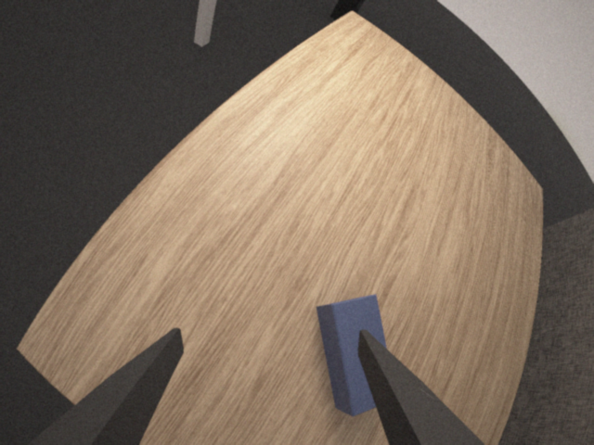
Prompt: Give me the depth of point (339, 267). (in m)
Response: 0.325 m, roughly.

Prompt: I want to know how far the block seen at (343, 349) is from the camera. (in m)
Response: Maybe 0.255 m.

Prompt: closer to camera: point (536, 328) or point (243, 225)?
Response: The nearer one is point (243, 225).

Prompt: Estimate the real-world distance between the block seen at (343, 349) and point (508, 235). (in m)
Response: 0.418 m

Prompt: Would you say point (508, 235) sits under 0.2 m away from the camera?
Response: no

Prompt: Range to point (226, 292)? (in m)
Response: 0.277 m.

